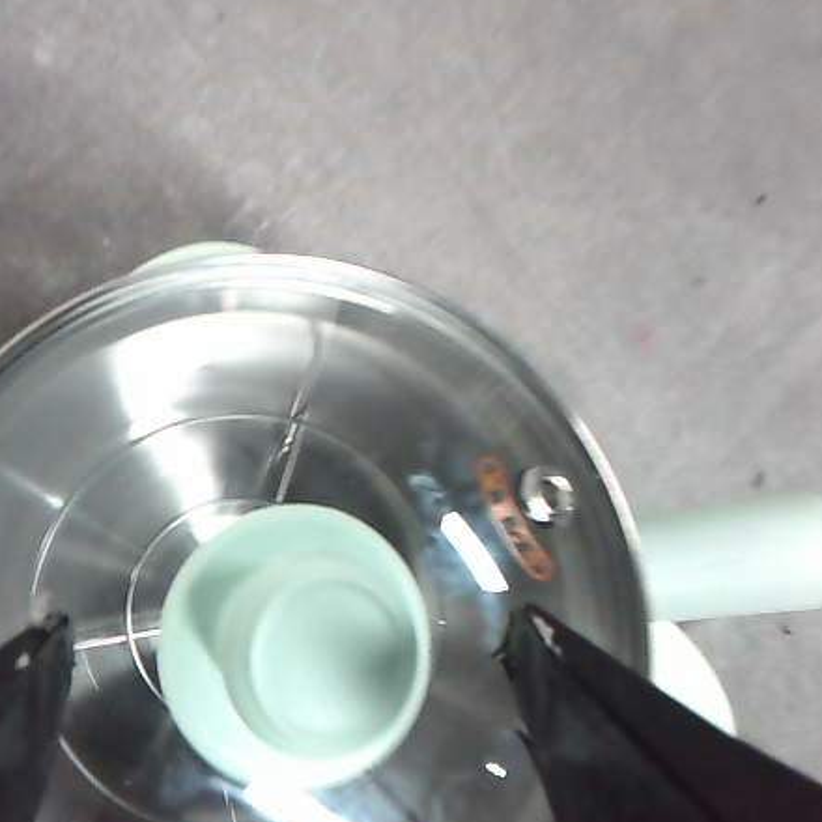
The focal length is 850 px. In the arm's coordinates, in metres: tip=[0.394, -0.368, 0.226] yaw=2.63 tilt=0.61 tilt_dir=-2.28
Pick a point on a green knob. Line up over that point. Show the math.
Green knob: at (301, 641)
Going straight down, the gripper lands at: (298, 636)
Error right in the picture ≈ 0.000 m
Error up in the picture ≈ -0.001 m
Picture right, in the arm's axes = (cos(yaw), sin(yaw)) = (cos(2.63), sin(2.63)) = (-0.872, 0.490)
Picture up, in the arm's axes = (-sin(yaw), cos(yaw)) = (-0.490, -0.872)
Move = error right * picture right + error up * picture up = 0.000 * (-0.872, 0.490) + (-0.001) * (-0.490, -0.872) = (0.000, 0.001) m
New position = tip + move = (0.394, -0.368) + (0.000, 0.001) = (0.394, -0.367) m
Distance to move = sqrt(0.000^2 + 0.001^2) = 0.001 m
Lined up before the move (within 0.02 m)? 0.001 < 0.02, so yes
